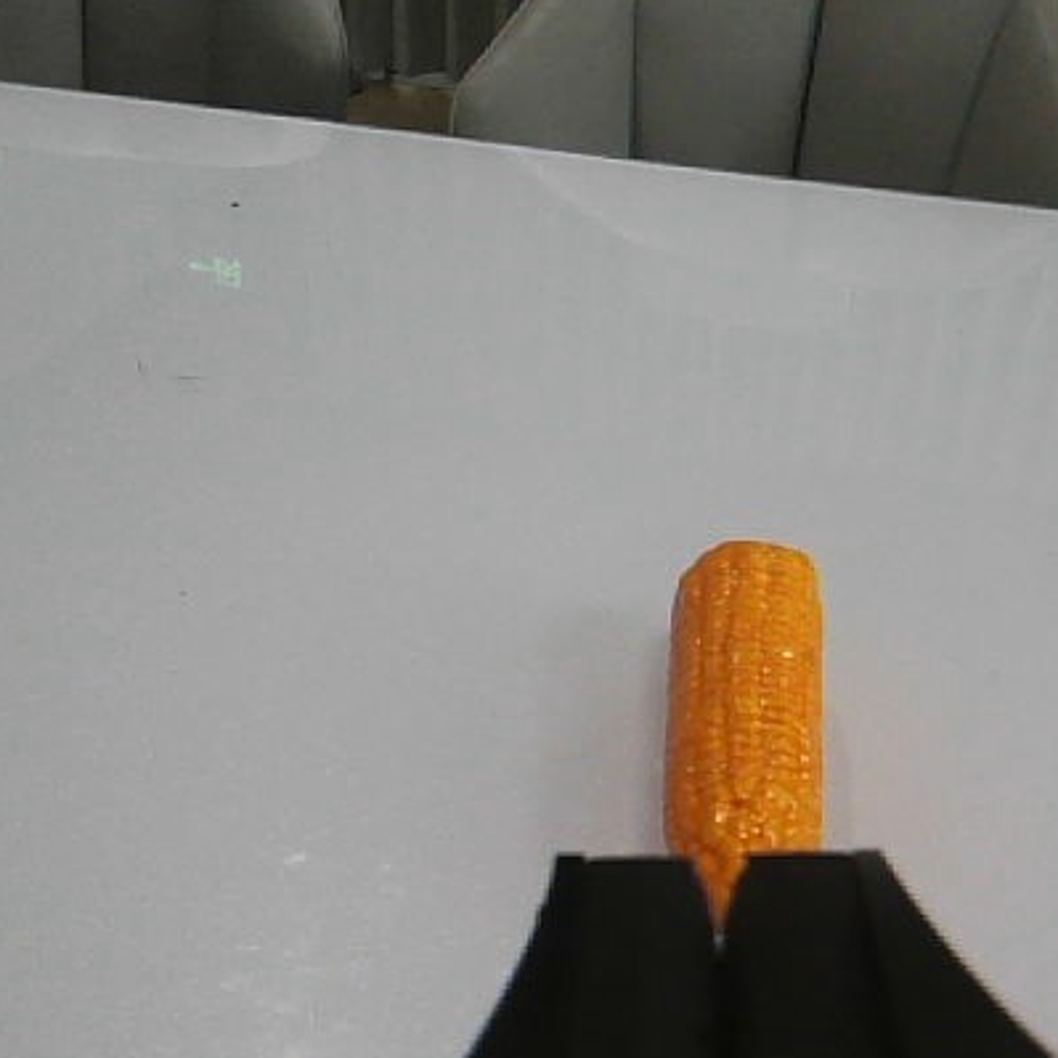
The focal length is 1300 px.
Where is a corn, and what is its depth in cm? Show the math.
Position in the image: (749, 696)
Endpoints: (666, 733), (823, 733)
Span in pixels = 823 − 666 = 157 px
Physical span ≈ 4.0 cm
Depth = focal length × physical span ÷ span in pixels = 1300 × 4.0 ÷ 157 = 33.1 cm
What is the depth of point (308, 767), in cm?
34.9
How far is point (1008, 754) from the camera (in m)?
0.382
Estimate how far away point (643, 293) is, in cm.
66.2
